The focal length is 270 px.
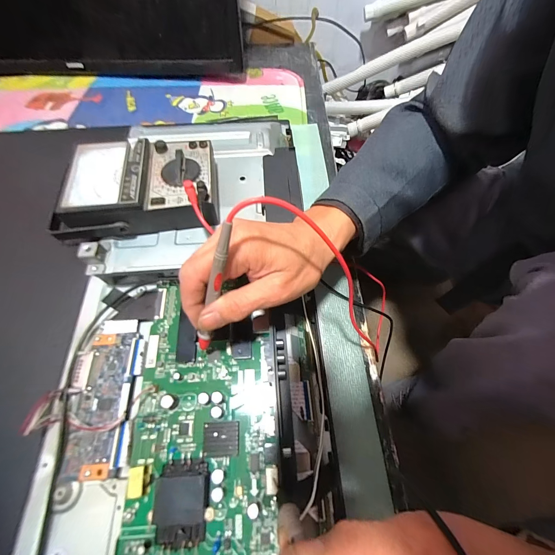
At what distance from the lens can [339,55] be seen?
737 mm

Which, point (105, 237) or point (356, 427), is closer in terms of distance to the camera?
point (356, 427)

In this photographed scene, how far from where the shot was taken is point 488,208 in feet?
1.184

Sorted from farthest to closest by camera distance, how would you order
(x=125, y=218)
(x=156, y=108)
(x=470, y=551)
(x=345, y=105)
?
(x=345, y=105), (x=156, y=108), (x=125, y=218), (x=470, y=551)

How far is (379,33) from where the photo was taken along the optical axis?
68.2 centimetres

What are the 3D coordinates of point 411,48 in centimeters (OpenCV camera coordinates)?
(30.9, -53.0, 63.4)

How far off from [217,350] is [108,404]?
0.104m

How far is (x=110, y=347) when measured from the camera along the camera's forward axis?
26.7 cm

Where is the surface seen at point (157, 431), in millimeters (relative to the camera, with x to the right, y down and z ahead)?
(-103, 132, 235)

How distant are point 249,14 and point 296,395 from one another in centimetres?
77.7

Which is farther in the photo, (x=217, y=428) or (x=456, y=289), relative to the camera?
(x=456, y=289)

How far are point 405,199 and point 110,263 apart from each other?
1.077 feet

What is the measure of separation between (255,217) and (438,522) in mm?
316

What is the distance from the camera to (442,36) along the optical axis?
0.612 meters

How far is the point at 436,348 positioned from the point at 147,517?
0.587 m

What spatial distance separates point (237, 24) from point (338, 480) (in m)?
0.654

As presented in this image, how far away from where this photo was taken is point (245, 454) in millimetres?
225

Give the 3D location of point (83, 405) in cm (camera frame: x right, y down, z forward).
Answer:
(-17.3, 11.4, 24.5)

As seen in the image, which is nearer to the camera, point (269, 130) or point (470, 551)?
point (470, 551)

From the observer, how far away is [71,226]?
0.305m

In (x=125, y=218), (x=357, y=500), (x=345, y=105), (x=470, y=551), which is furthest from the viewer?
(x=345, y=105)

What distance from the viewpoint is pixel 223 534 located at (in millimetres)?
203

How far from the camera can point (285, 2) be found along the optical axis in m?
0.670
